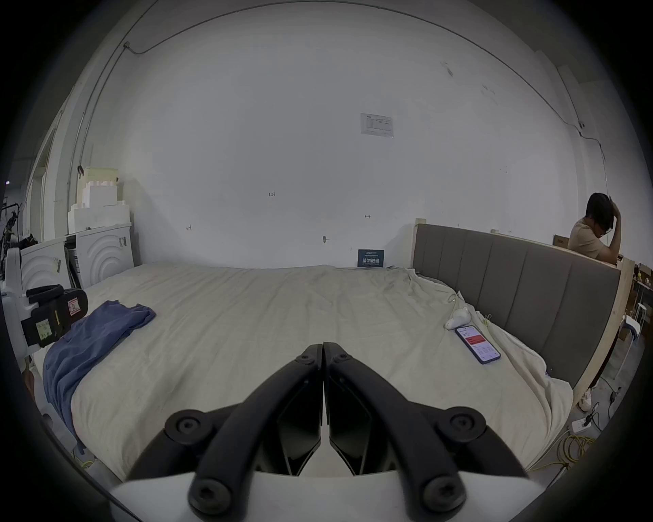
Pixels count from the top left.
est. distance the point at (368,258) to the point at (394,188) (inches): 19
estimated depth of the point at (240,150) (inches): 41
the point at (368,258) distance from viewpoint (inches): 49
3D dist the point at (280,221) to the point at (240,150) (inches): 22
